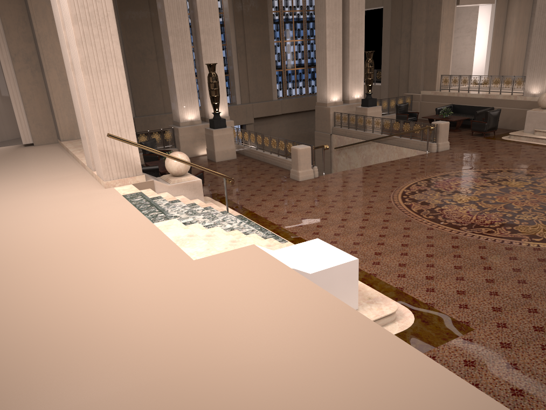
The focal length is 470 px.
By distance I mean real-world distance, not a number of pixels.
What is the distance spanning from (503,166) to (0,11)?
1334 centimetres

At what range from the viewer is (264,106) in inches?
952

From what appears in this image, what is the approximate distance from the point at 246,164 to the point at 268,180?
214 centimetres

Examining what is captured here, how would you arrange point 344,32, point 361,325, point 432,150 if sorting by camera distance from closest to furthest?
point 361,325
point 432,150
point 344,32

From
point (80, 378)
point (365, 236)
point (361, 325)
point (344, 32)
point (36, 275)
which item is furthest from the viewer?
point (344, 32)

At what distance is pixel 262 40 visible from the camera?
77.8 feet

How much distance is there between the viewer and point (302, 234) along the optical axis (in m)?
8.50

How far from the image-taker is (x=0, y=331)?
13.3 feet

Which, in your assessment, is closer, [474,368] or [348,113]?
[474,368]

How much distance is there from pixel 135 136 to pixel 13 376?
586 centimetres

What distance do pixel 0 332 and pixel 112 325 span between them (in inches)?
38.4

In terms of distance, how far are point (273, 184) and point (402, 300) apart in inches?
252

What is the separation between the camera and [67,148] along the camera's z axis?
1240cm

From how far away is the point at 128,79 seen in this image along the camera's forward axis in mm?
21126

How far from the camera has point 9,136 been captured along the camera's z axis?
19876 millimetres

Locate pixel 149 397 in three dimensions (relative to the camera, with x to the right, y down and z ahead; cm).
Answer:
(-84, 130, 309)

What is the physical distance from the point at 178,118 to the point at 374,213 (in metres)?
8.66

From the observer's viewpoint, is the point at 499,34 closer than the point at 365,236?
No

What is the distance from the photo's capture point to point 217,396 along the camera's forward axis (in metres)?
3.06

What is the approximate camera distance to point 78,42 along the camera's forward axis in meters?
7.94

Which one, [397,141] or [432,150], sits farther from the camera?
[397,141]

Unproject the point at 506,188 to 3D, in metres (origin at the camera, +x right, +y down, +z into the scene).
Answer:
(5.09, -0.36, 10.46)

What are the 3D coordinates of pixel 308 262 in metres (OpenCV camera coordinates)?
(0.41, 0.66, 5.39)
